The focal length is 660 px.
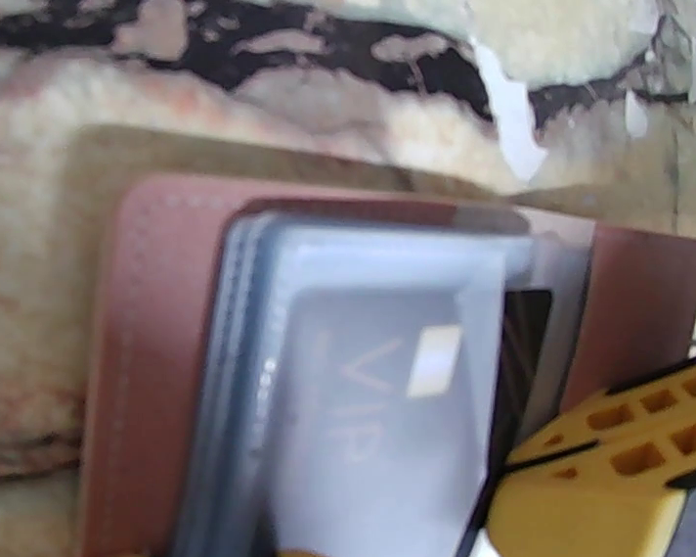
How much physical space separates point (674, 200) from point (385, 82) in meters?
0.129

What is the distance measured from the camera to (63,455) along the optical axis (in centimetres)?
7.9

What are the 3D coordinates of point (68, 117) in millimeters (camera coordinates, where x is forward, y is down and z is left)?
(69, -19, 32)

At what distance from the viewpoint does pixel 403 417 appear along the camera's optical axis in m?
0.099

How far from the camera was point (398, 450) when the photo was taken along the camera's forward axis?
0.330 feet

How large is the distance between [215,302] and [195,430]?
17 mm

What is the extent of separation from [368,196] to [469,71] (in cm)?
3.4

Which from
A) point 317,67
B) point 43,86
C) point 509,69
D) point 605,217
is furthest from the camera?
point 605,217

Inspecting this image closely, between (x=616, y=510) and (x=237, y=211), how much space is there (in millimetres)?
79

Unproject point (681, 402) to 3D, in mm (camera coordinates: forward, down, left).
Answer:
(121, 26, -72)

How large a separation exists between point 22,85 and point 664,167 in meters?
0.169

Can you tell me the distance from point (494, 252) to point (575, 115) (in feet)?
0.168

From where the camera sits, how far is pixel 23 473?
2.97 inches

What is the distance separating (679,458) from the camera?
0.337 feet

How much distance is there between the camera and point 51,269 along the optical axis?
72 mm

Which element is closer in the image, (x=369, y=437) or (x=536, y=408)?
(x=369, y=437)

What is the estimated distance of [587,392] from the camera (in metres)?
0.140

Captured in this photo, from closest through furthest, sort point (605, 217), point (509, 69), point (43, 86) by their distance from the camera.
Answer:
1. point (43, 86)
2. point (509, 69)
3. point (605, 217)

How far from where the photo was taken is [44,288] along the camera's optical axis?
0.072 meters

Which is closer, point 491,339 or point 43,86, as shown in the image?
point 43,86

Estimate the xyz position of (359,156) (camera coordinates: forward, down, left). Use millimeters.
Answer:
(98, -18, -2)

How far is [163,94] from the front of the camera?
0.076 m
